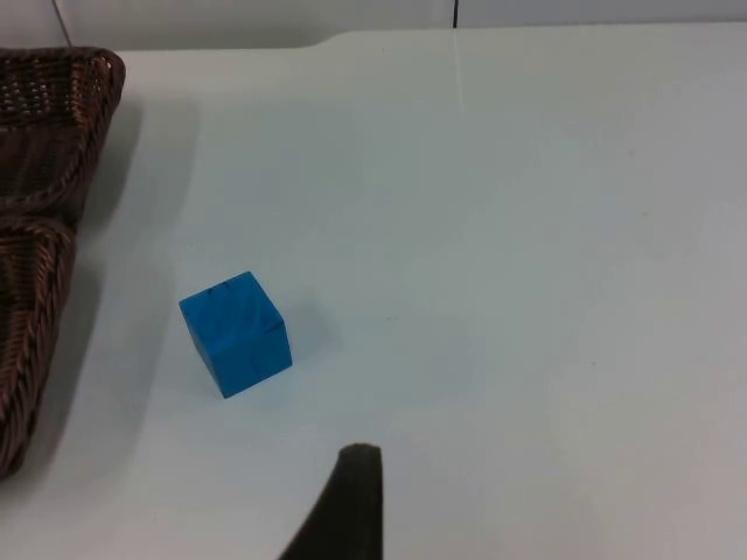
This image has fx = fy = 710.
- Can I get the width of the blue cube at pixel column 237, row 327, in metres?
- 0.053 m.
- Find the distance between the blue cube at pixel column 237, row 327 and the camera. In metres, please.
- 0.427 m.
